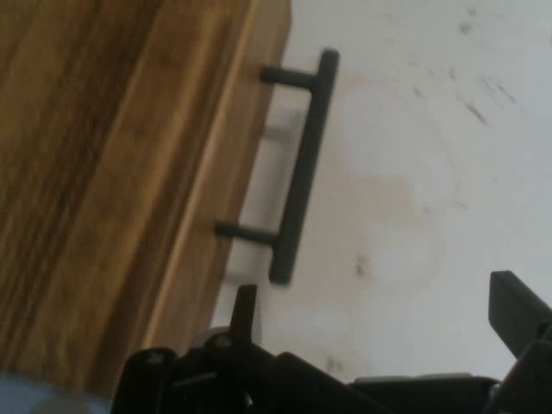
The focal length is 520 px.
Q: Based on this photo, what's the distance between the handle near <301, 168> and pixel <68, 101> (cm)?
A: Roughly 15.0 centimeters.
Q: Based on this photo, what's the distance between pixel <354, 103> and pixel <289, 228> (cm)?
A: Roughly 16.4 centimeters.
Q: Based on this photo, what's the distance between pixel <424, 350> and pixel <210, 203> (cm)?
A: Roughly 18.1 centimeters.
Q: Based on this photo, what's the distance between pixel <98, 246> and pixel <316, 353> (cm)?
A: Roughly 17.4 centimeters.
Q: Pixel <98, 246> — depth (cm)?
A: Roughly 26.8 centimeters from the viewpoint.
